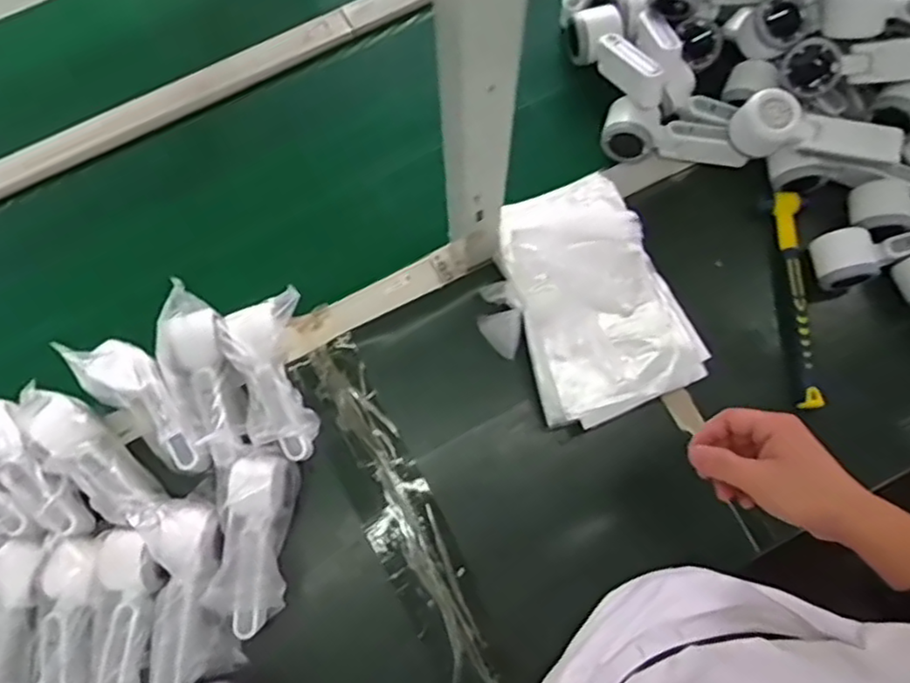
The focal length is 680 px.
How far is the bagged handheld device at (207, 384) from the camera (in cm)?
70.1
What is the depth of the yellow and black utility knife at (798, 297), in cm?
73.4
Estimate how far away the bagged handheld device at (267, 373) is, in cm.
70.5
